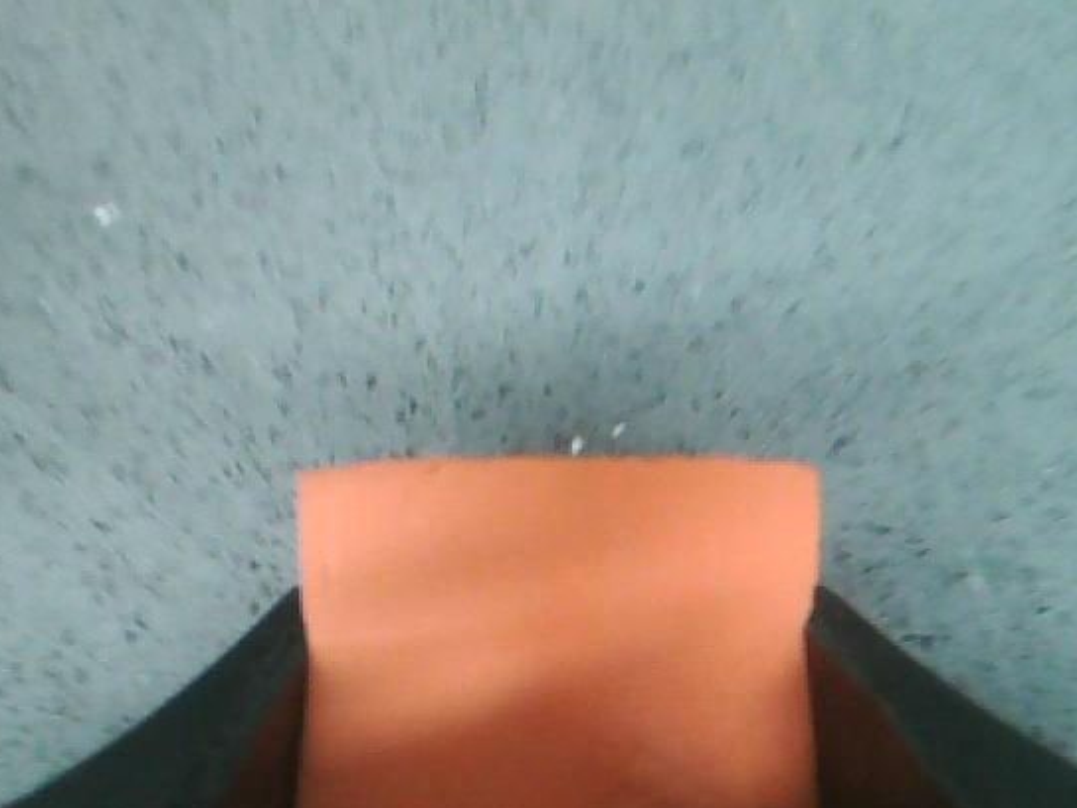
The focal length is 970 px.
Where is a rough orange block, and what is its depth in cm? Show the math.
Position in the image: (559, 723)
Edge pixels: (307, 702), (806, 702)
Apparent size = 806 - 307 = 499 px
Physical size ≈ 5.2 cm
Depth = focal length · physical size / apparent size = 970 · 5.2 / 499 = 10.1 cm
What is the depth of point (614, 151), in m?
0.21
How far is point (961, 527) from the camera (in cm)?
19.3
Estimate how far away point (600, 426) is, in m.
0.20
